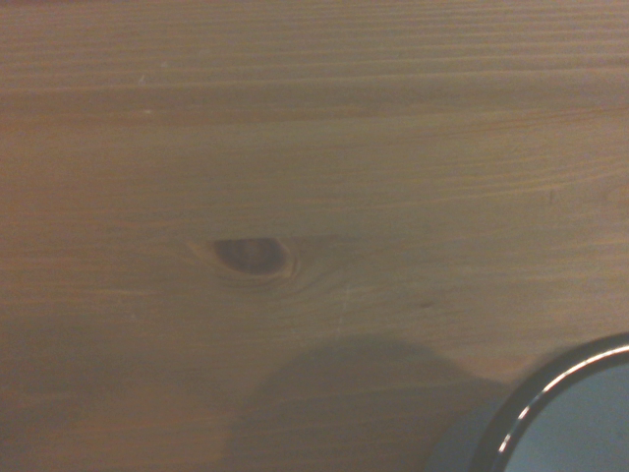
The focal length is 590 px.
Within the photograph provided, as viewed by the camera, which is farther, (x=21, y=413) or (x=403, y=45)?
(x=403, y=45)

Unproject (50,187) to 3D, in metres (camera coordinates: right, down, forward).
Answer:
(-0.093, -0.020, 0.215)

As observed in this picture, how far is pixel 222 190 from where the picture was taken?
0.709 feet

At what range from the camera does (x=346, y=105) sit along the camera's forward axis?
22.9cm

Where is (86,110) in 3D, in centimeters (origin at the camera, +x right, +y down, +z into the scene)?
(-8.4, -5.0, 22.5)

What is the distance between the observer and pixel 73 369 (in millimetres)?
195

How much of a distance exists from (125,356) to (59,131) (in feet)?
0.29

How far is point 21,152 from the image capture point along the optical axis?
21.9 centimetres

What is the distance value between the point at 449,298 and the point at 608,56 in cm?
12.2

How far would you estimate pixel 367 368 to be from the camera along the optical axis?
0.20 m

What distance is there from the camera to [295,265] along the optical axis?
208 mm

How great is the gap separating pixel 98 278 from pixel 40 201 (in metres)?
0.04

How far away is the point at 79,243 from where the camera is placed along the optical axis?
208 millimetres

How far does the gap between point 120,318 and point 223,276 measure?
3.7 centimetres

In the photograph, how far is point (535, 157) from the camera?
0.734ft
